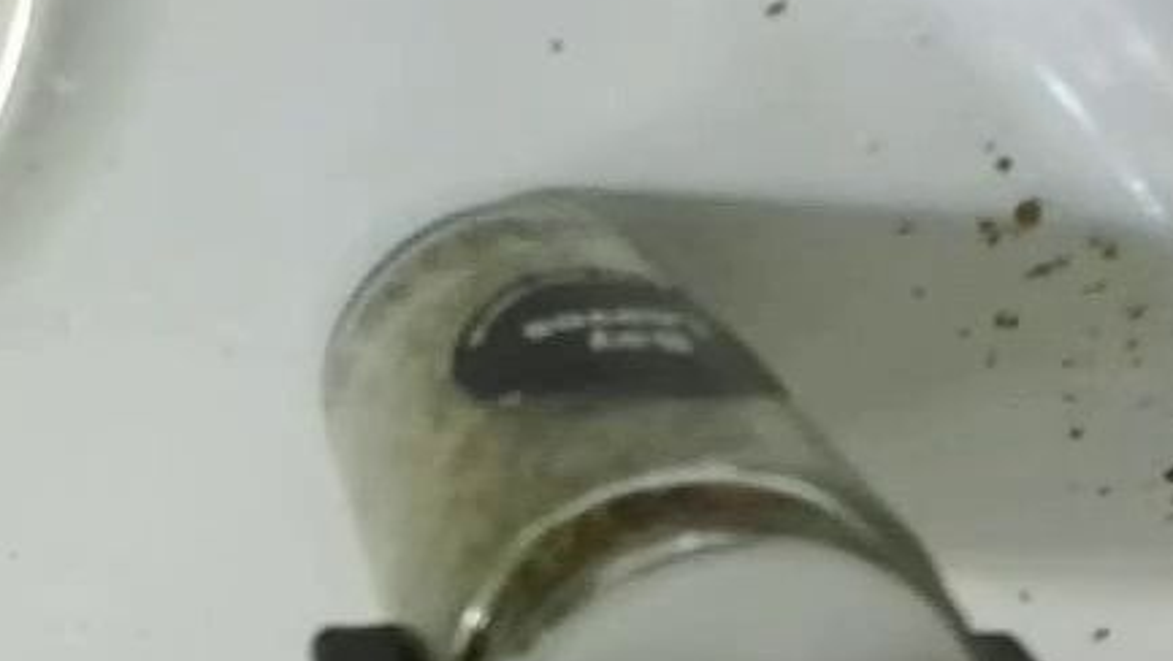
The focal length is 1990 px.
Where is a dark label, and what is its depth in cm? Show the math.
Position in the image: (589, 334)
Opposite edges: (461, 338), (732, 334)
Apparent size = sqrt((732 - 461)^2 + (338 - 334)^2) = 271 px
Actual size ≈ 2.5 cm
Distance = focal length * actual size / apparent size = 1990 * 2.5 / 271 = 18.4 cm
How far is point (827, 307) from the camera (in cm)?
22.2
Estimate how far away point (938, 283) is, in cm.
22.0
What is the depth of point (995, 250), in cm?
21.8
